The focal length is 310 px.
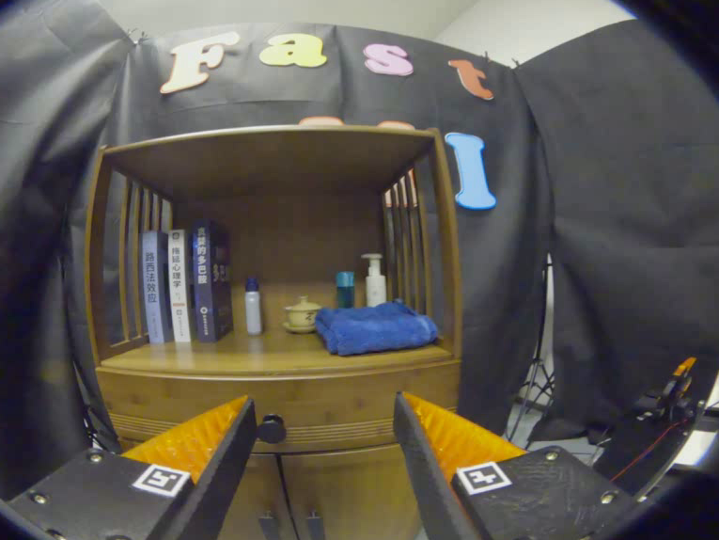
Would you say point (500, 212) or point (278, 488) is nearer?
point (278, 488)

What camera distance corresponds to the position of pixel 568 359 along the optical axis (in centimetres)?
96.2

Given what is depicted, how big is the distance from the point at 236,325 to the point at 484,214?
0.829m

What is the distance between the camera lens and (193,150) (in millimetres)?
429

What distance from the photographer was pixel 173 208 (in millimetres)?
670

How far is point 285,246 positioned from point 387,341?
0.416m

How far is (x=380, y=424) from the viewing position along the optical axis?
38.4 centimetres

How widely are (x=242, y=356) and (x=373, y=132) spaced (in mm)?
456

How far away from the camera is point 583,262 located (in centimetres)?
88.4

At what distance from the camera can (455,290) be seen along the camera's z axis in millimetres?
425

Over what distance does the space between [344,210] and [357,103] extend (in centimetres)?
46.3

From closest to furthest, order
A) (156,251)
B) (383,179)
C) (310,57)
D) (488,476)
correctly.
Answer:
(488,476) → (156,251) → (383,179) → (310,57)

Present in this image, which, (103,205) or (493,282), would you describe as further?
(493,282)

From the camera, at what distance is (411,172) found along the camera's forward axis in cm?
60.0

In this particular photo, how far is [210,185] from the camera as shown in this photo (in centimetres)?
60.7

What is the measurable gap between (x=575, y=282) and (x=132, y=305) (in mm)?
1324

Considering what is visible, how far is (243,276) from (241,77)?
2.570 feet

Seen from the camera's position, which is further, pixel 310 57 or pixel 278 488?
pixel 310 57

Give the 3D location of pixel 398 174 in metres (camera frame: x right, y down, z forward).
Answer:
(0.087, -0.239, 0.643)

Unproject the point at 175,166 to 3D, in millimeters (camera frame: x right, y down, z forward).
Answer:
(-338, -230, 472)

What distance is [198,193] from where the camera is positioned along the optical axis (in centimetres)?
64.3

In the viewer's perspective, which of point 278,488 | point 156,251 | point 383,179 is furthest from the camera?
point 383,179

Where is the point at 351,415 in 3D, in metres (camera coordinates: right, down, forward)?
(-0.007, 0.226, 0.377)
